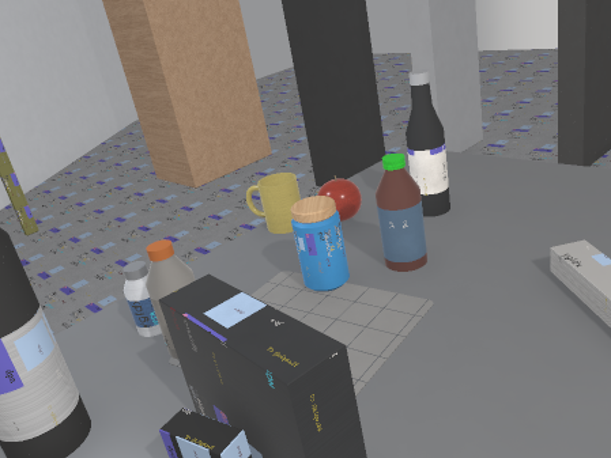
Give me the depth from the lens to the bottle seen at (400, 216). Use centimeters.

About 79.2 cm.

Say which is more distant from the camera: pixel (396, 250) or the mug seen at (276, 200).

The mug seen at (276, 200).

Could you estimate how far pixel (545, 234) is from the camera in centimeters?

About 85.0 cm.

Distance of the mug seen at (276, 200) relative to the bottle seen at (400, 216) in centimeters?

About 27.0 cm.

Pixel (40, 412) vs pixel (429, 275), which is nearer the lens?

Pixel (40, 412).

